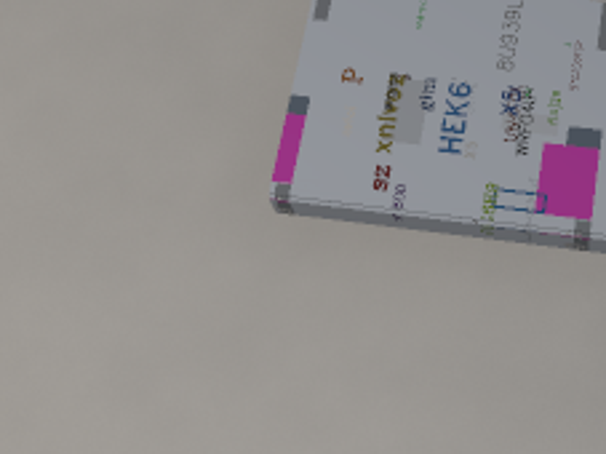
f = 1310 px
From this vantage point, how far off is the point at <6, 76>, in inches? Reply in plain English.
Seen from the camera, the point at <6, 76> lies at a depth of 14.4 in.

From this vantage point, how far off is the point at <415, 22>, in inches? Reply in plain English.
Seen from the camera, the point at <415, 22> lies at a depth of 13.4 in.

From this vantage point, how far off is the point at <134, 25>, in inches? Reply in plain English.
Seen from the camera, the point at <134, 25> lies at a depth of 14.4 in.

